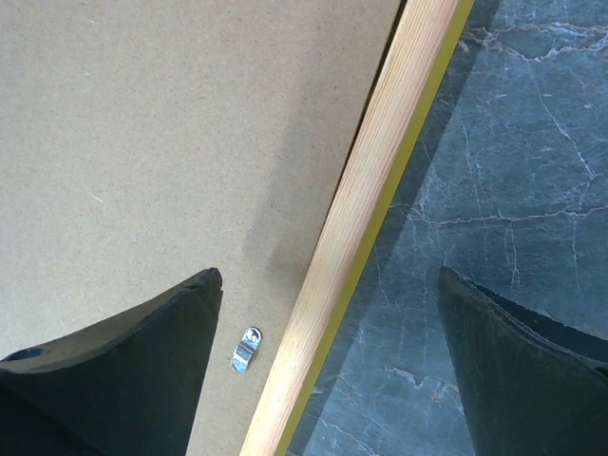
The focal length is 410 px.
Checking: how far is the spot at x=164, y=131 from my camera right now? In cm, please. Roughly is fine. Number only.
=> 18
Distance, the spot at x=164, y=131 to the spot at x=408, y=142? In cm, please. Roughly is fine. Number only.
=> 11
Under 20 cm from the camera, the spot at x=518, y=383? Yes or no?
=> Yes.
